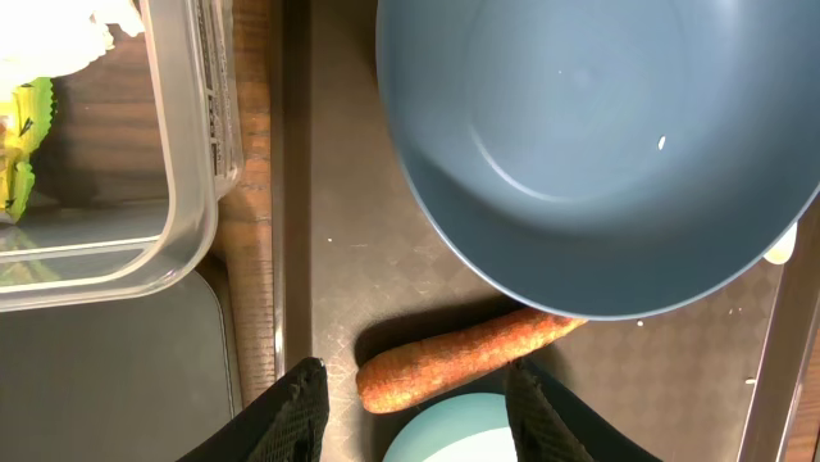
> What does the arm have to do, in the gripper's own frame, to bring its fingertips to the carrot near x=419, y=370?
0.004 m right, 0.063 m down and 0.067 m forward
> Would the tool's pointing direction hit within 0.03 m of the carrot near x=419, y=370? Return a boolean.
False
